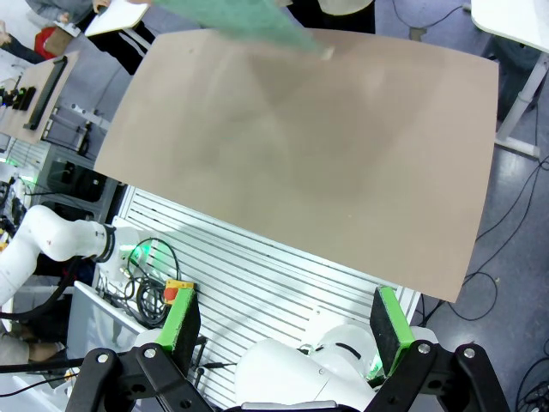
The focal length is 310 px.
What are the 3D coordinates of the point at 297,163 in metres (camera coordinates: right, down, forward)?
(0.050, -0.114, 0.720)

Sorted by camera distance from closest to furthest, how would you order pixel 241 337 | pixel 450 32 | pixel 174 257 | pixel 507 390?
pixel 241 337
pixel 174 257
pixel 507 390
pixel 450 32

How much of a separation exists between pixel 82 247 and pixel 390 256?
0.837 m

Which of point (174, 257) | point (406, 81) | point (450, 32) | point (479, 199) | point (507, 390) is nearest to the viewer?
point (479, 199)

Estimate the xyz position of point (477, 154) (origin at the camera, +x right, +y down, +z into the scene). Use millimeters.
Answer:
(440, -127, 572)

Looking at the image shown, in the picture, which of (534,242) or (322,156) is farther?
(534,242)

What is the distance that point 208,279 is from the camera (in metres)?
0.906

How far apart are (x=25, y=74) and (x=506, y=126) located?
3.125 meters

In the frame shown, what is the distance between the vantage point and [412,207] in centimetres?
60.8

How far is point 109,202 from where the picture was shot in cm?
209.6

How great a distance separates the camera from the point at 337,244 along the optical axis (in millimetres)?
649

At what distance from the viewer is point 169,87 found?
942 mm

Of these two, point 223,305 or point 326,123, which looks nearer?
point 326,123

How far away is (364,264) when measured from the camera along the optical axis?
0.620 metres

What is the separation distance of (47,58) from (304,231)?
16.894ft

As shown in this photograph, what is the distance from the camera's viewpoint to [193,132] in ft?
2.809

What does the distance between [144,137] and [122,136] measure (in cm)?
12.6

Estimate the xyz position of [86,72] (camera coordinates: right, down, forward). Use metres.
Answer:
(-2.238, -1.649, 2.927)

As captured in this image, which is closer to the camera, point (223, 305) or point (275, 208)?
point (275, 208)

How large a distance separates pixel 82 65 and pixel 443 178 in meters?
4.058

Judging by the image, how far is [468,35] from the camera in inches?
57.88

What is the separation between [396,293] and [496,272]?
91.5 centimetres

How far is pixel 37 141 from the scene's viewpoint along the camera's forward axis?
52.03 inches
